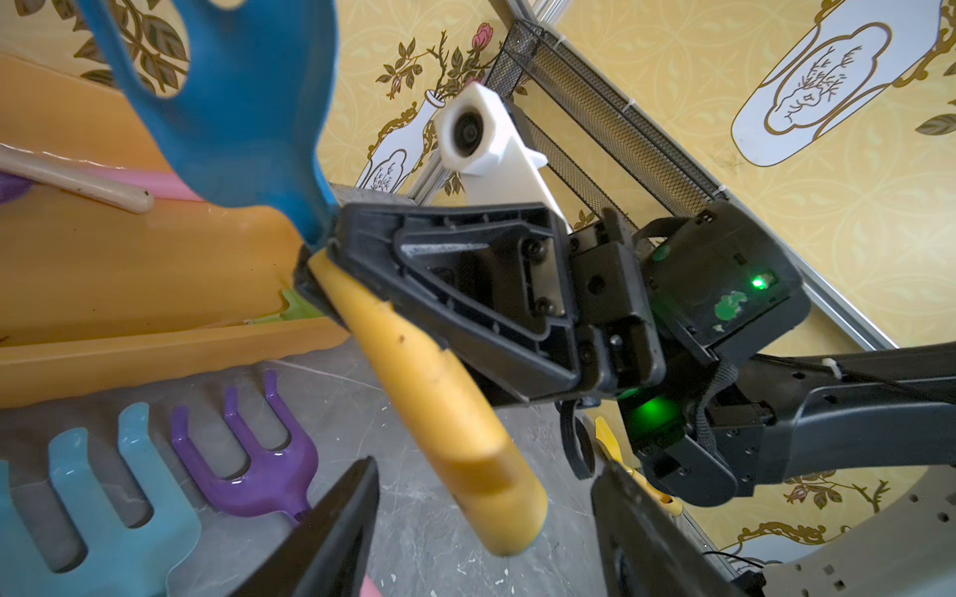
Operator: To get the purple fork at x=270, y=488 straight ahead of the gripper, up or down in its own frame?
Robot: Down.
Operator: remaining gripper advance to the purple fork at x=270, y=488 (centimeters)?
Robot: 8.6 cm.
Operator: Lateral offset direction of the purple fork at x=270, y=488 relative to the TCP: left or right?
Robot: Left.
